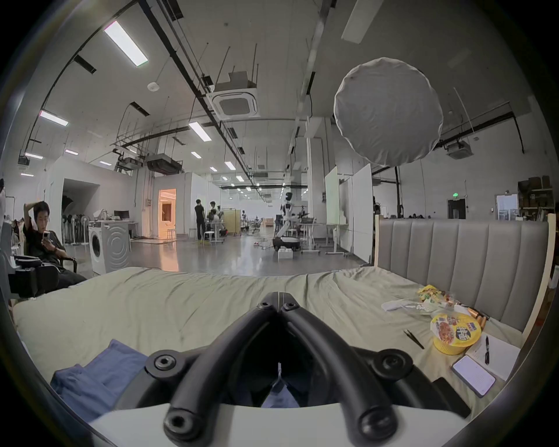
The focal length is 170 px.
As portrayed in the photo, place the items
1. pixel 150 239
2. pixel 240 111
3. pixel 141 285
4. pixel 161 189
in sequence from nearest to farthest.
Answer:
pixel 141 285
pixel 240 111
pixel 150 239
pixel 161 189

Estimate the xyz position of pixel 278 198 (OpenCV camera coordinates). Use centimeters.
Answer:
(-4.9, -122.6, 784.1)

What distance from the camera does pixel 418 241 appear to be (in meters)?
0.671

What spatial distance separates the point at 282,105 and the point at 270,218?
4885 millimetres

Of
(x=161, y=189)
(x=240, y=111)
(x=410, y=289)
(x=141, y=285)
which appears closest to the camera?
(x=410, y=289)

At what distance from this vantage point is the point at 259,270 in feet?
9.021

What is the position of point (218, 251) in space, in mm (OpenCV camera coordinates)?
(-1705, 774, 4381)

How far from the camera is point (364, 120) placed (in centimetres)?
92.3

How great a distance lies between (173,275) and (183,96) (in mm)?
5800

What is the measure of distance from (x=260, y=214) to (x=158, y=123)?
6206mm

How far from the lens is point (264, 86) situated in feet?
13.300

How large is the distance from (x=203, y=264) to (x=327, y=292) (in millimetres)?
2981

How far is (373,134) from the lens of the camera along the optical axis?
0.958m

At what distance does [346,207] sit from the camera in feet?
12.418

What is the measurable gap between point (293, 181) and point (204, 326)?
7.891 meters

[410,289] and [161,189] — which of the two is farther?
[161,189]

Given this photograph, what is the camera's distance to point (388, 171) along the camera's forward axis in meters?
7.909

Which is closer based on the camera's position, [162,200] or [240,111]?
[240,111]

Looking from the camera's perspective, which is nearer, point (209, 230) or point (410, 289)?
point (410, 289)

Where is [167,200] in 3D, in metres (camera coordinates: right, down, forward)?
(-5.274, -1.067, 6.576)

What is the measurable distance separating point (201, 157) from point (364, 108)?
837.3 centimetres

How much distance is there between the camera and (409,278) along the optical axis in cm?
71.2

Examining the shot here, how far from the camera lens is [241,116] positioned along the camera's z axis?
10.716 feet
